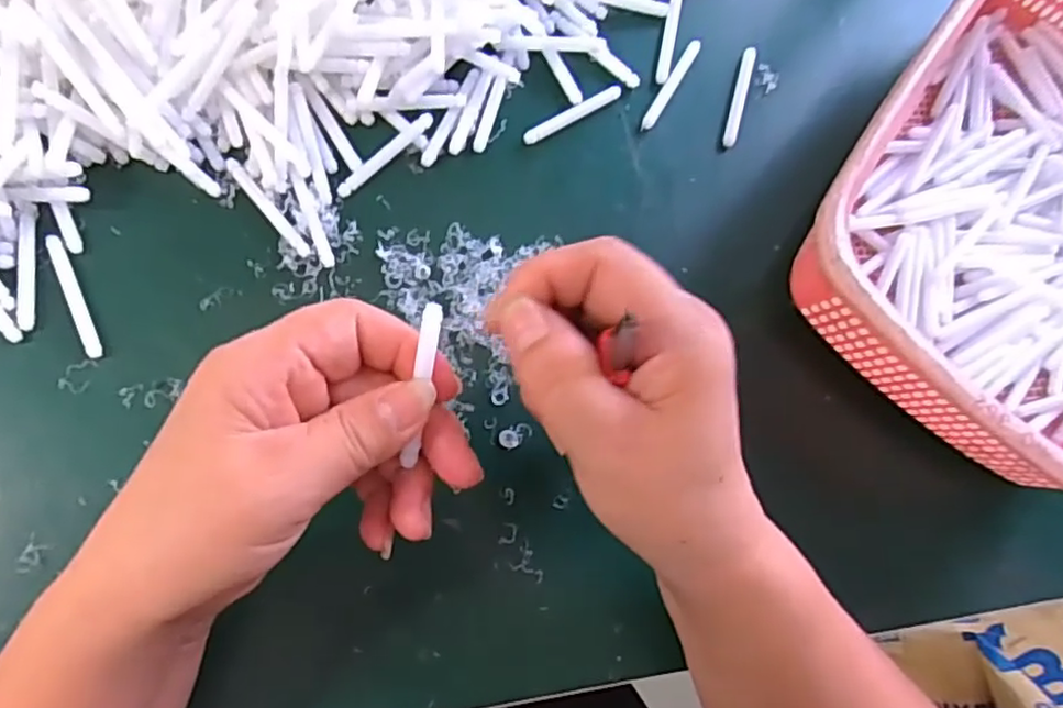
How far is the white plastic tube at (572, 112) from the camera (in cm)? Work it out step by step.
Opposite edges: (523, 142), (621, 89)
Actual size ≈ 5.8 cm
Size in pixels = √((621 − 523)² + (142 − 89)²) = 111 px
Focal length ≈ 700 px
Distance = focal length × actual size / size in pixels = 700 × 5.8 / 111 = 36.6 cm
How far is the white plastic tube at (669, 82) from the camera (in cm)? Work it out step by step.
Opposite edges: (699, 40), (641, 131)
Actual size ≈ 5.8 cm
Size in pixels = √((699 − 641)² + (131 − 40)²) = 108 px
Distance = focal length × actual size / size in pixels = 700 × 5.8 / 108 = 37.6 cm
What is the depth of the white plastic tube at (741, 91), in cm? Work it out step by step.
Opposite edges: (751, 46), (726, 149)
Actual size ≈ 5.7 cm
Size in pixels = √((751 − 726)² + (149 − 46)²) = 106 px
Distance = focal length × actual size / size in pixels = 700 × 5.7 / 106 = 37.6 cm
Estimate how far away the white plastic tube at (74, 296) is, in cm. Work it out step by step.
Opposite edges: (50, 234), (97, 359)
Actual size ≈ 6.0 cm
Size in pixels = √((97 − 50)² + (359 − 234)²) = 134 px
Distance = focal length × actual size / size in pixels = 700 × 6.0 / 134 = 31.3 cm
